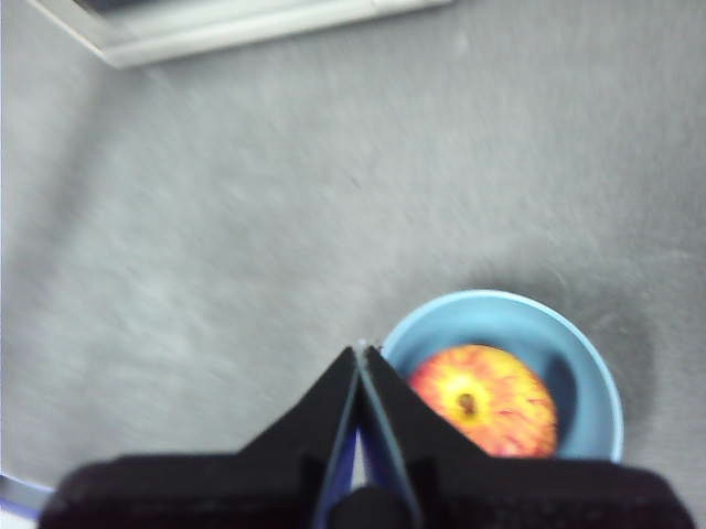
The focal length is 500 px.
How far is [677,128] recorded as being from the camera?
11.62 inches

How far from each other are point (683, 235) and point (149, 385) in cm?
38.5

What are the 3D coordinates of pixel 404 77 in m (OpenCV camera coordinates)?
(0.033, -0.144, 0.386)

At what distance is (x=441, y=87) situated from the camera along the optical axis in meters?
0.371

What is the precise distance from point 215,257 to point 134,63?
0.814 ft

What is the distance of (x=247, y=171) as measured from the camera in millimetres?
424

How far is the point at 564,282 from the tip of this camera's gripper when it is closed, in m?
0.203

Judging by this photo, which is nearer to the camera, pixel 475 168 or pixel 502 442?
pixel 502 442

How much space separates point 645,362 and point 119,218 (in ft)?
1.449

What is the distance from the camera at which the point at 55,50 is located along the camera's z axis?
60.6cm

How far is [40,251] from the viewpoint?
50.4cm

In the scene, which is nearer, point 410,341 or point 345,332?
point 410,341

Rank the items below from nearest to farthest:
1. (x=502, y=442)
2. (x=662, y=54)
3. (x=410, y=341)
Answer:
(x=502, y=442) → (x=410, y=341) → (x=662, y=54)

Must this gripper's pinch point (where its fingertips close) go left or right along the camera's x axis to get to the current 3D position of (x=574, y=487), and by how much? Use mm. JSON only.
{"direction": "right", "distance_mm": 23}

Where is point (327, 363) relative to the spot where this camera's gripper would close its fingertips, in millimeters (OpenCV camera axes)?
(-24, 43, 209)

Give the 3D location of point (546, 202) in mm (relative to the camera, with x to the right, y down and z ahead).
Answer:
(116, -38, 314)

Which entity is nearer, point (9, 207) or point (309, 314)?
point (309, 314)

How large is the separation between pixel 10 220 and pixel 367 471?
585 mm

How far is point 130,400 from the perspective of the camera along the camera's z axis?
401 mm

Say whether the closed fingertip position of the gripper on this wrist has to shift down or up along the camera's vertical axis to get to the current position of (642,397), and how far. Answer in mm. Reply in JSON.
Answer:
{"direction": "down", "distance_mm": 45}

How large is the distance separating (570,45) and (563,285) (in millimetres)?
168

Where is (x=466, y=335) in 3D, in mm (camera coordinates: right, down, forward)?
(60, 42, 287)

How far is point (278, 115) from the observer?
1.403ft

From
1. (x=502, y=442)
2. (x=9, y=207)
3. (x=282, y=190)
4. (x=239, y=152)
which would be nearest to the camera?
(x=502, y=442)

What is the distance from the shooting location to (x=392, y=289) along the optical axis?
34.0 cm

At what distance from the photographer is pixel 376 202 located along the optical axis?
364mm

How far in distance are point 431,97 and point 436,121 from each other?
0.071ft
